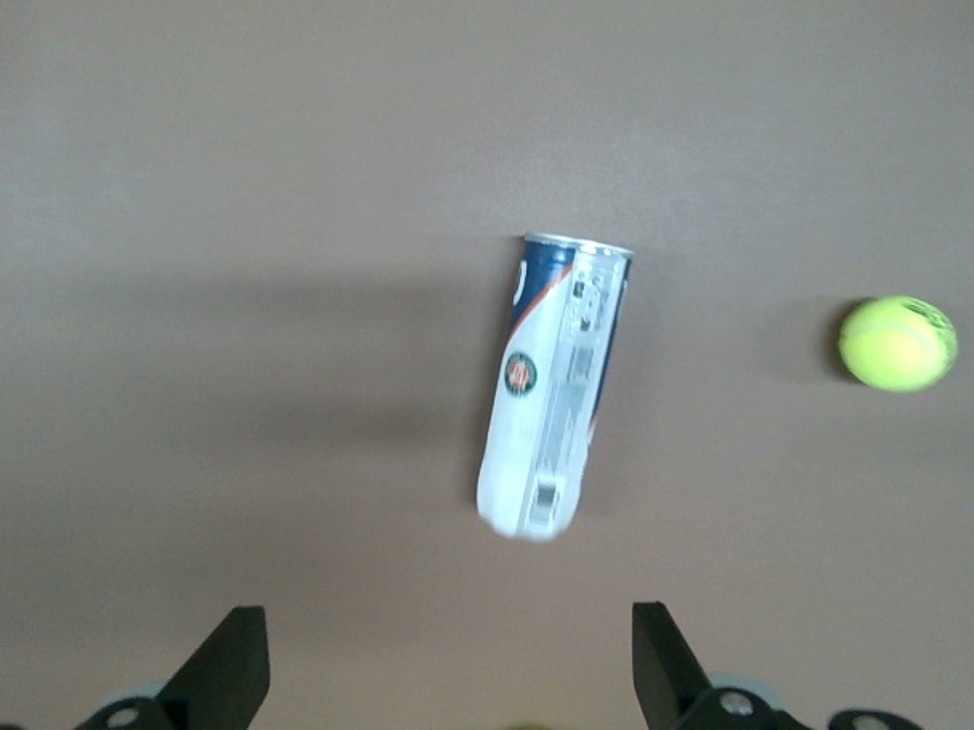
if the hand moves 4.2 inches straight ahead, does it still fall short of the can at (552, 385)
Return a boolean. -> True
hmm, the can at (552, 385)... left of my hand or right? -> right
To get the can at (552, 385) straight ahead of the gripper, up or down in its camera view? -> up
